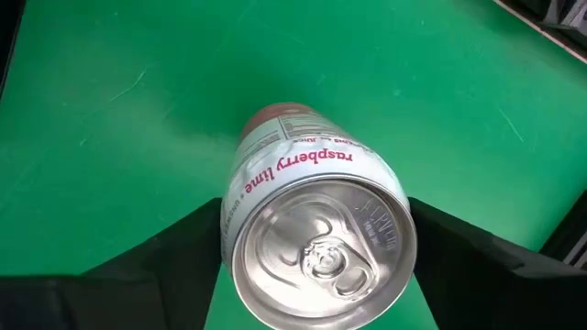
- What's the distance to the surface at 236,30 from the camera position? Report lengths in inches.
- 6.8 in
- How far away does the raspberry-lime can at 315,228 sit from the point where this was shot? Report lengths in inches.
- 3.3 in
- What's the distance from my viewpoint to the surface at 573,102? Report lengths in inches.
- 8.0 in
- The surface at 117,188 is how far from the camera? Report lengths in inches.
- 7.6 in
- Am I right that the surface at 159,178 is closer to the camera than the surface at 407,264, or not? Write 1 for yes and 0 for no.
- 0
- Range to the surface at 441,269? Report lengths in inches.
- 3.2 in
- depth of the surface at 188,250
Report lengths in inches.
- 2.8 in
